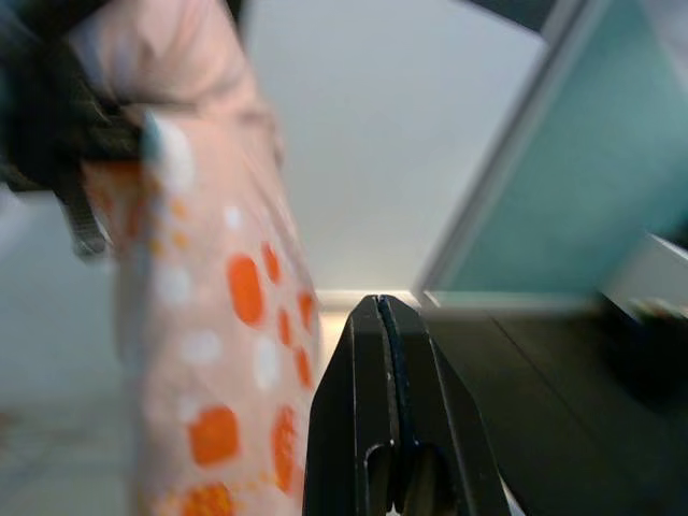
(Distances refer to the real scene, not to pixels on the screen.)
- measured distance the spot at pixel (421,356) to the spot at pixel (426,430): 14 millimeters.
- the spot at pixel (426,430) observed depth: 67 millimeters.
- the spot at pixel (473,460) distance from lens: 63 millimeters.
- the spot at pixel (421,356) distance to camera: 78 millimeters.
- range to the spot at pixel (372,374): 76 millimeters.
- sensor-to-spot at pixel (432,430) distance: 67 millimeters.
